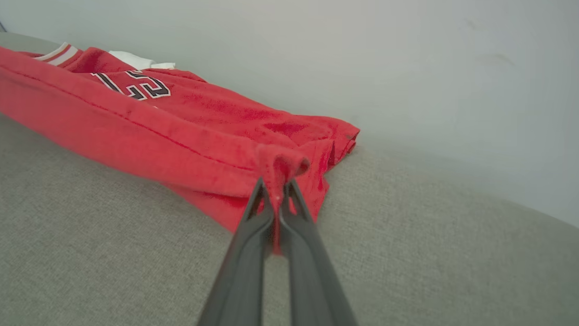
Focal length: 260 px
### Estimate the distance between the camera and pixel <102, 205>. [inches] Number only.
8.0

### how far apart pixel <286, 60> and pixel <306, 59>
[inches] Number only.
1.4

### Depth to pixel <286, 60>, please. [inches] Number only.
17.0

### Find how much deeper pixel <138, 31> is than pixel <411, 312> in this image. [inches] Number only.
12.8

